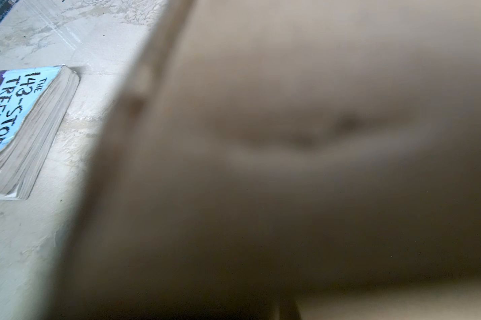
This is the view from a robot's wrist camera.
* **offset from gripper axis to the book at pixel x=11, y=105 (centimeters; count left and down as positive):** [23.9, -2.8]
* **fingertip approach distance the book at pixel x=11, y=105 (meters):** 0.151
